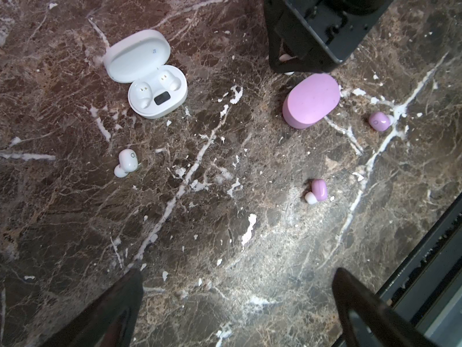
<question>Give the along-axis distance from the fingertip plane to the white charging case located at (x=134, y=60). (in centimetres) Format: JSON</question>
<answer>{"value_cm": 13.6}</answer>
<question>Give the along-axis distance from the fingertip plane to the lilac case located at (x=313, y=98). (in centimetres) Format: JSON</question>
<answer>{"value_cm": 14.2}</answer>
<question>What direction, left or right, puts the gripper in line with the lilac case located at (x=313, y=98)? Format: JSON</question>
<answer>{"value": "right"}</answer>
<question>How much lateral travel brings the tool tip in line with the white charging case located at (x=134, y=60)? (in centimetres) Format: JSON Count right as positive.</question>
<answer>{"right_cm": -8.8}</answer>
